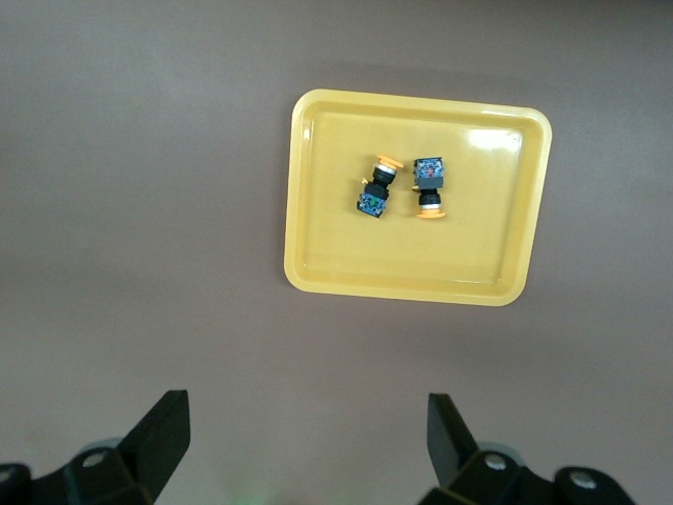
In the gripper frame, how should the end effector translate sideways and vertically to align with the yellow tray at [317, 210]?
The gripper should go 1.6 cm to the left and 7.2 cm up.
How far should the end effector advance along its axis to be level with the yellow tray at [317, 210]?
Something like 41.3 cm.
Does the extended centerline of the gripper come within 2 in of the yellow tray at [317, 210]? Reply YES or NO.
NO
